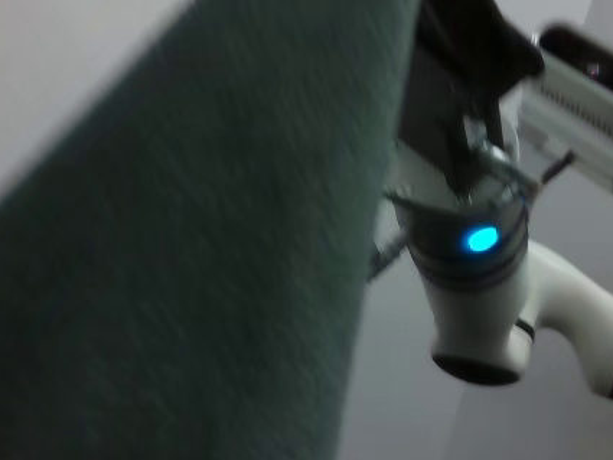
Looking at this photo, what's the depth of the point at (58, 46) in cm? Roughly 73.2 cm from the viewpoint.
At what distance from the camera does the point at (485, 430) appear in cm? Looks like 135.8 cm.
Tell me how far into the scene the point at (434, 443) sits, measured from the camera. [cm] Roughly 83.3 cm from the viewpoint.
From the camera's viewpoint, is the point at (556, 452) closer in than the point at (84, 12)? no
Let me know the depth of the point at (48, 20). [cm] Depth: 71.0 cm.
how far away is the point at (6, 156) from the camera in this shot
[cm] The point at (6, 156) sits about 70.5 cm away.
